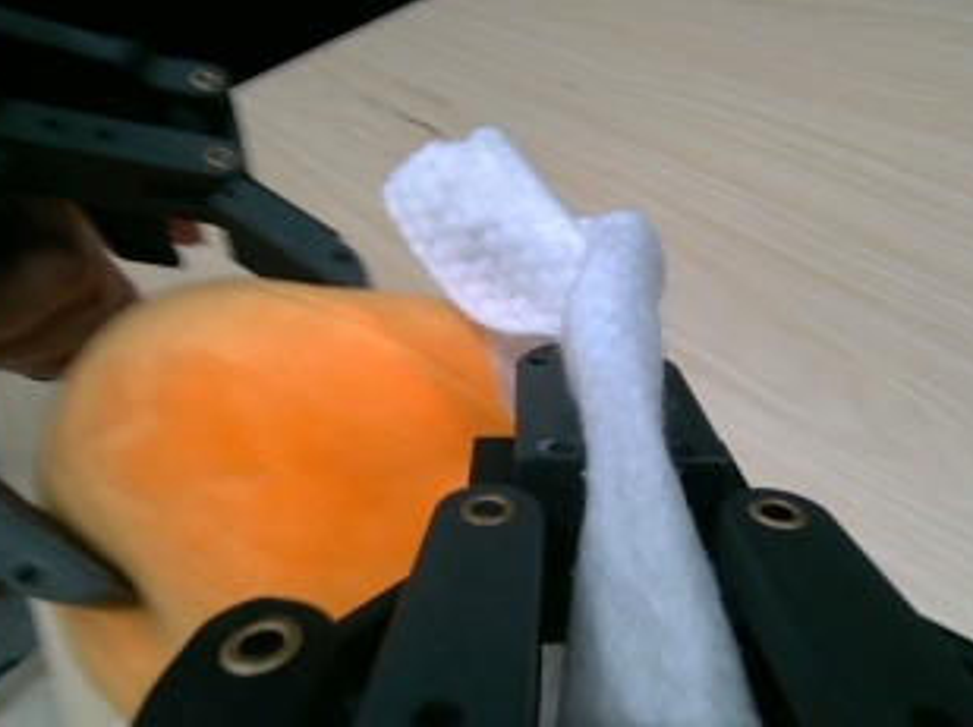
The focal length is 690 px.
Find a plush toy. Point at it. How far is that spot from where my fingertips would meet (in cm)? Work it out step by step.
Where the fingertips would meet: at (575, 401), depth: about 11.2 cm
Plush toy: at (262, 445), depth: about 10.6 cm
Forward = object depth - fingertip depth = 10.6 - 11.2 = -0.6 cm
Right of the fingertips: about -4.9 cm
Down from the fingertips: about 0.6 cm
Distance = sqrt(forward^2 + right^2 + down^2) = sqrt((-0.6)^2 + (-4.9)^2 + 0.6^2) = 5.0 cm
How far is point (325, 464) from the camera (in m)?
0.104
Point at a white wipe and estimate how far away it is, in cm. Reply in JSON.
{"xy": [612, 335], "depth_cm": 8.6}
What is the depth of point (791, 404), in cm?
22.5
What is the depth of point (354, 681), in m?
0.060
